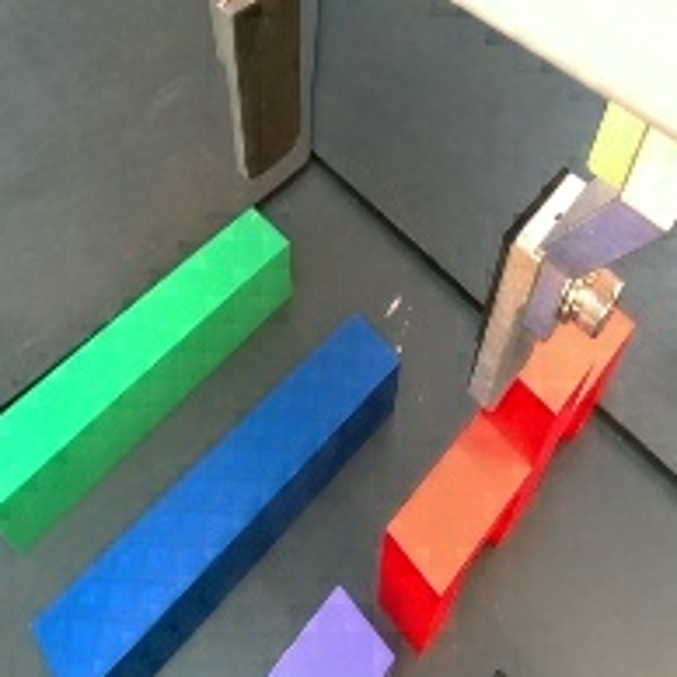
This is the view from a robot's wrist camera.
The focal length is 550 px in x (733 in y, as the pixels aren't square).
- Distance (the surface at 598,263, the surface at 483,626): 20.5cm
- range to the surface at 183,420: 32.7cm
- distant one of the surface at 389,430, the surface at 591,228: the surface at 389,430
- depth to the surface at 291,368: 34.7cm
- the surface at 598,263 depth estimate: 10.7cm
